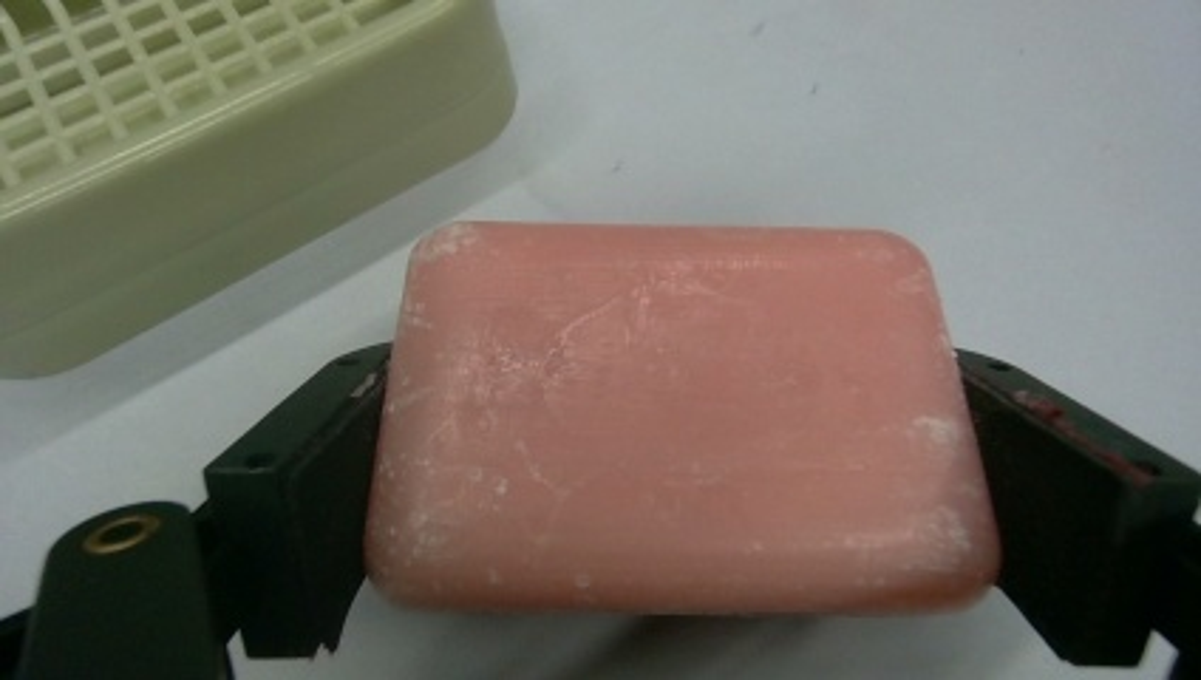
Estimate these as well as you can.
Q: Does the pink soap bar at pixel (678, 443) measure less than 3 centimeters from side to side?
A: no
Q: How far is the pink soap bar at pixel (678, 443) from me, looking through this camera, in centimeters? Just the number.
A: 7.2
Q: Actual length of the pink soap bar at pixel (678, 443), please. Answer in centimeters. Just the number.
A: 7.2
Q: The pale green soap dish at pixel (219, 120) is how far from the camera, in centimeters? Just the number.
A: 9.8
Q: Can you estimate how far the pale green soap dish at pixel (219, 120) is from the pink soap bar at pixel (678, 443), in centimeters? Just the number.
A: 8.9
